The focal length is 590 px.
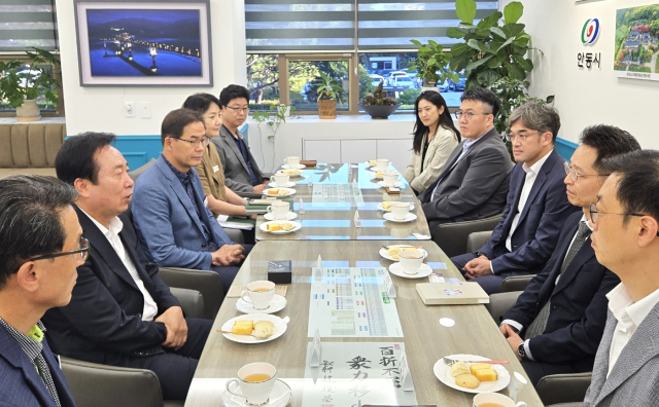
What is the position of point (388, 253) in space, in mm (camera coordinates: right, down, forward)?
(264, 223, 2646)

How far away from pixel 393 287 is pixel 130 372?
37.9 inches

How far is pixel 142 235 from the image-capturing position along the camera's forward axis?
2883 mm

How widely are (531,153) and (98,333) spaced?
224 centimetres

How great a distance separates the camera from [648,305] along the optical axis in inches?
57.5

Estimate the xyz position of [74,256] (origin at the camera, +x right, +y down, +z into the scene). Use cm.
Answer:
(-60, 12, 139)

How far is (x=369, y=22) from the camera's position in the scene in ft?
22.5

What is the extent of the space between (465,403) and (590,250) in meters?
0.91

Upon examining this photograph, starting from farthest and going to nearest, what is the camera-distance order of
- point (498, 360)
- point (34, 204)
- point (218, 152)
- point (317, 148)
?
point (317, 148) → point (218, 152) → point (498, 360) → point (34, 204)

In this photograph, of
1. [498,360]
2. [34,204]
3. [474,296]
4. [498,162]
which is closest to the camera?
[34,204]

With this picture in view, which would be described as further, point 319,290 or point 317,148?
point 317,148

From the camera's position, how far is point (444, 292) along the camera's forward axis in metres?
2.19

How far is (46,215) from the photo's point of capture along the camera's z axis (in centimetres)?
131

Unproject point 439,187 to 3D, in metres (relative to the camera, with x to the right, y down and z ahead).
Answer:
(0.77, -0.11, 4.18)

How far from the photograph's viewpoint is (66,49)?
522 cm

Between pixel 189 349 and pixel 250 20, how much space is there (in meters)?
5.13

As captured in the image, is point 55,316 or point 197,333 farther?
point 197,333

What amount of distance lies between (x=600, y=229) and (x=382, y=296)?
0.87 m

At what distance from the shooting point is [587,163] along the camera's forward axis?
2.28 metres

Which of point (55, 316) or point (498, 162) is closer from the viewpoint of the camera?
point (55, 316)

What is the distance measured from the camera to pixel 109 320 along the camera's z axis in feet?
6.65

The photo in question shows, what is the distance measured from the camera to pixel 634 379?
4.42 ft

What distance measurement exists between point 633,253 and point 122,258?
1.83 m
